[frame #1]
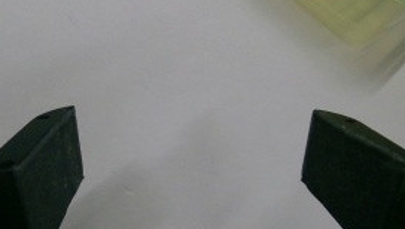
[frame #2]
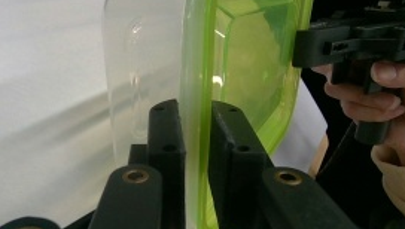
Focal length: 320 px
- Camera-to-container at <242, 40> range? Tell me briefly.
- Estimated at 0.187 m.
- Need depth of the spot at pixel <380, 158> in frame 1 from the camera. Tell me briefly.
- 0.080 m, roughly.
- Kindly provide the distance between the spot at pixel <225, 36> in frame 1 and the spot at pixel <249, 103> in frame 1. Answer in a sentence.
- It comes to 0.052 m.
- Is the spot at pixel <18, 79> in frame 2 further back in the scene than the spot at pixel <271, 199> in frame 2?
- Yes.
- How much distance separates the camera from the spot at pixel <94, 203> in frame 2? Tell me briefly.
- 0.158 m or so.
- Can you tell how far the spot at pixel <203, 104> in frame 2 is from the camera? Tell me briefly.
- Maybe 0.105 m.
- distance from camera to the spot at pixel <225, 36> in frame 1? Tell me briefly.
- Looks like 0.210 m.
